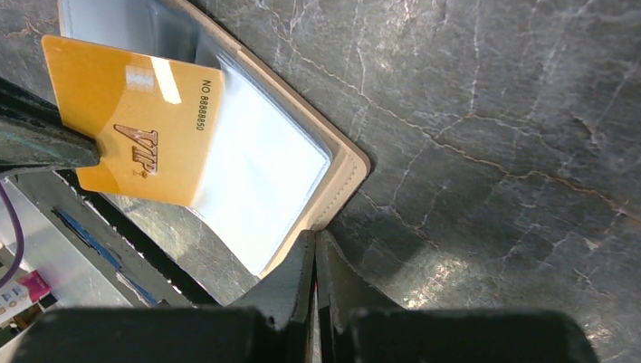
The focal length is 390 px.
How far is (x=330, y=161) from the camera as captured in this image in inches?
4.95

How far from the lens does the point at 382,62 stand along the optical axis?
10.3 centimetres

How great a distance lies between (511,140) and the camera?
0.304 ft

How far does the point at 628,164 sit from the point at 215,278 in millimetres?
212

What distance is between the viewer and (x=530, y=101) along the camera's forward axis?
86 millimetres

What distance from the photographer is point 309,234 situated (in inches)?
5.27

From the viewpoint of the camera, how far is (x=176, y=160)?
0.534 ft

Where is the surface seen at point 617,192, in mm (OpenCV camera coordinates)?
(64, 2, 84)

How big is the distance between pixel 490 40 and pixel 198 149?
115 millimetres

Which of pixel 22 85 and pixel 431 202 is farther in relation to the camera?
pixel 22 85

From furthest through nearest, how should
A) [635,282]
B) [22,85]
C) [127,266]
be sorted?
[127,266], [22,85], [635,282]

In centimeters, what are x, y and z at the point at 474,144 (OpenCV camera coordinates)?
(3.9, -0.9, 9.8)

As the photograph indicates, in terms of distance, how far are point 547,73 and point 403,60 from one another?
3.3 cm

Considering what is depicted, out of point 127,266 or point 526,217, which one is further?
point 127,266

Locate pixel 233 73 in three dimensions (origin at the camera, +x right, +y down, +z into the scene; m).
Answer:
(-0.030, -0.036, 0.133)

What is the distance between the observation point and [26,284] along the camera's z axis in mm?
680

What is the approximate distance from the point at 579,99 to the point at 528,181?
0.022 metres

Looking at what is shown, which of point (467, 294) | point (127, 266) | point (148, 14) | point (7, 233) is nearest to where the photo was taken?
point (467, 294)

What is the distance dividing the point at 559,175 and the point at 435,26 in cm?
4.4

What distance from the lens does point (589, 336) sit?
0.105 m

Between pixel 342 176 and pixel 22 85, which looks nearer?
pixel 342 176

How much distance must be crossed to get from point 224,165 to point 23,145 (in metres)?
0.071

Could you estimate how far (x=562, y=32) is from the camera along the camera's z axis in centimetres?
7.7
